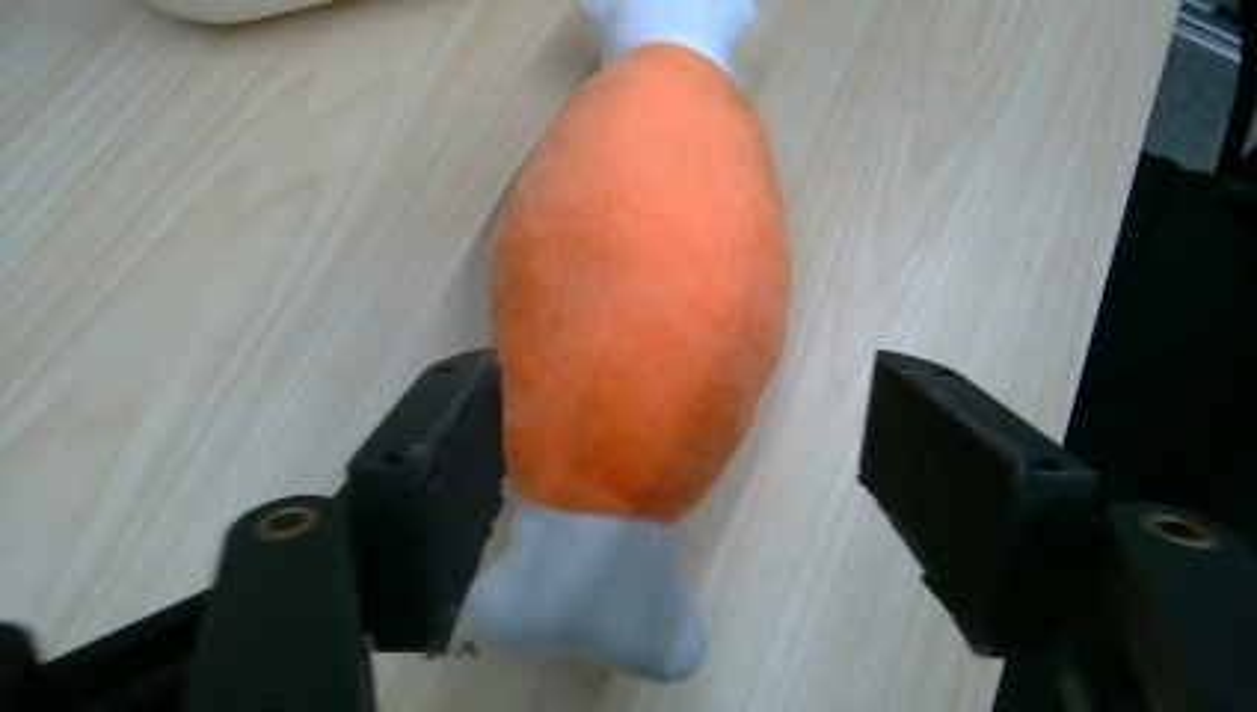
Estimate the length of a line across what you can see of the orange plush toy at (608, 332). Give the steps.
True size ≈ 6.7 cm
Edges: (492, 324), (782, 345)
Size in the image = √((782 - 492)² + (345 - 324)²) = 291 px
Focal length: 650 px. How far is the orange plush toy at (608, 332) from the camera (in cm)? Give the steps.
Distance from the camera = focal length × true size / size in the image = 650 × 6.7 / 291 = 15.0 cm
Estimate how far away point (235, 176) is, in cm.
19.2
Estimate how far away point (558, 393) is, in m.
0.131
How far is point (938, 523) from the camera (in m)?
0.083
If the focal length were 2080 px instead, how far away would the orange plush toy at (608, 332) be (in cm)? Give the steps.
Distance from the camera = focal length × true size / size in the image = 2080 × 6.7 / 291 = 47.9 cm
